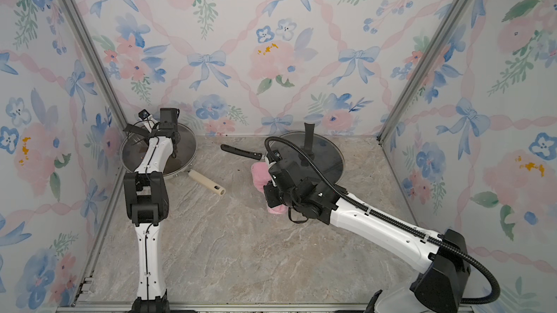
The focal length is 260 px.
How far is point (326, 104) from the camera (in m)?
1.135
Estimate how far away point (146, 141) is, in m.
0.963
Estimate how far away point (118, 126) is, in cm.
118.0
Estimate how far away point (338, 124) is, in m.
1.223
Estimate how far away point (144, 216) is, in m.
0.658
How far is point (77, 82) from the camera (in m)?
0.882
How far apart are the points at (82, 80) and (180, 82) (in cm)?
33.9
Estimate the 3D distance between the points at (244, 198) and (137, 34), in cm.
69.8
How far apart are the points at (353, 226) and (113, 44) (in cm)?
96.1
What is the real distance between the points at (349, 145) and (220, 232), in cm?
71.1
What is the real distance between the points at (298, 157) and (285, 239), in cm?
31.8
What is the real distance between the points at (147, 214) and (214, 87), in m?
0.618
